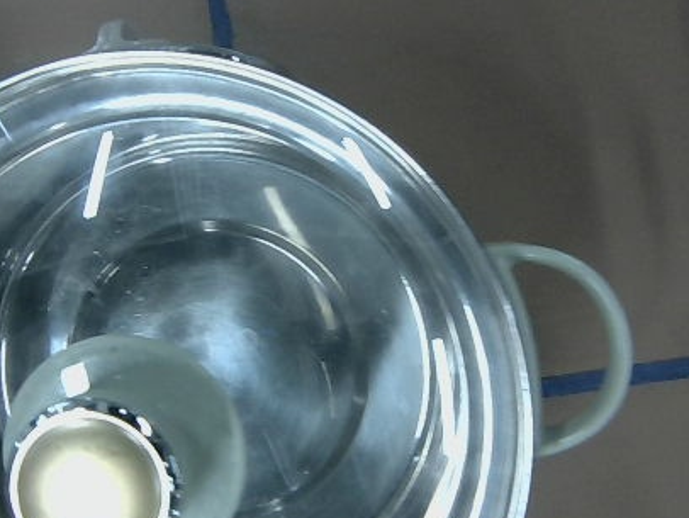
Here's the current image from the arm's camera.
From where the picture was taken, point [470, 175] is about 37.9 cm away.
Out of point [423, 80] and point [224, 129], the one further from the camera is point [423, 80].
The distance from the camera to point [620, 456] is 38.2 cm.
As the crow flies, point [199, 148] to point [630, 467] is 25.3 cm.
